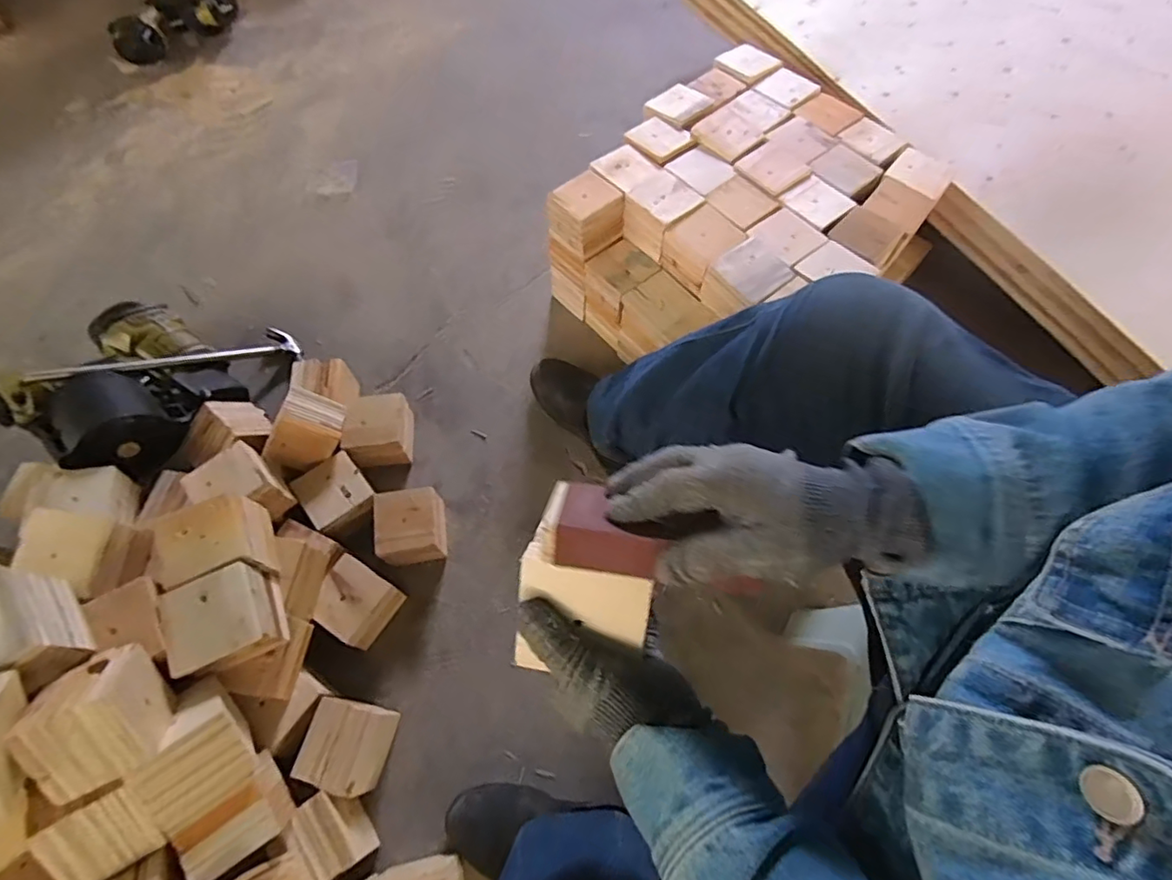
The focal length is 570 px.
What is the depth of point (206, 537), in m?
0.675
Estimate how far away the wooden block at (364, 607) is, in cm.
83.6
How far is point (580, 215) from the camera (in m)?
0.915
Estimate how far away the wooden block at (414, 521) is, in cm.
88.7
